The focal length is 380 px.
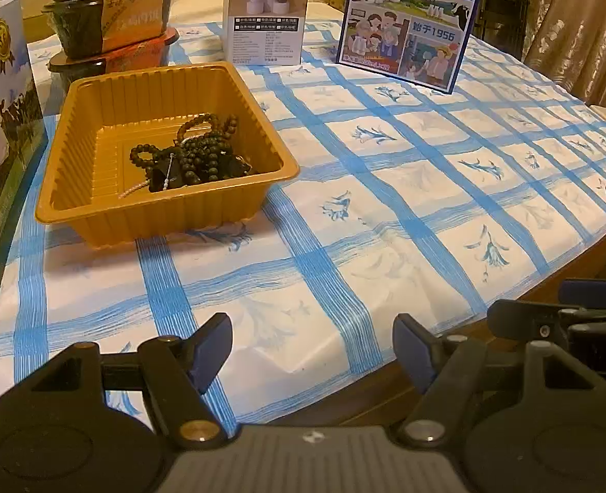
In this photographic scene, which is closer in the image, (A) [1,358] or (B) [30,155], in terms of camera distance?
(A) [1,358]

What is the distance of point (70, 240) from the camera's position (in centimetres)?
30.0

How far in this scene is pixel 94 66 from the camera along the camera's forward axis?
1.352 feet

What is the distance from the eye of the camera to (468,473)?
4.7cm

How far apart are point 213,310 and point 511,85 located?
854mm

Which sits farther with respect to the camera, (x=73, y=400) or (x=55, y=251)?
(x=55, y=251)

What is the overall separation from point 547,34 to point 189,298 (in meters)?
2.141

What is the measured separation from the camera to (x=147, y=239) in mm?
312

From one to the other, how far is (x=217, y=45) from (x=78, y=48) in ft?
1.109

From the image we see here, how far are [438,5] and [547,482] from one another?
692 mm

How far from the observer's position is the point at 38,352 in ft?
0.737

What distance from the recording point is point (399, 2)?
55.3cm

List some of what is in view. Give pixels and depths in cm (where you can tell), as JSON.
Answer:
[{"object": "orange plastic tray", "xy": [81, 208], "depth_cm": 25.1}, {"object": "blue milk box", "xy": [413, 4], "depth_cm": 54.7}, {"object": "small white box", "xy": [267, 10], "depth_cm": 54.7}, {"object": "thin pale pearl strand", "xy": [133, 192]}]

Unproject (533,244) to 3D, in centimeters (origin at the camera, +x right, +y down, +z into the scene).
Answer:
(25.0, 0.1, 36.5)

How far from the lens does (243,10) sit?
0.538 metres

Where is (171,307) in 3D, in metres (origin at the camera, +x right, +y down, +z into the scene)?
(-0.096, 0.045, 0.267)

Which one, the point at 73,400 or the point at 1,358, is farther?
the point at 1,358

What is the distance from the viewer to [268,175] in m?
0.296
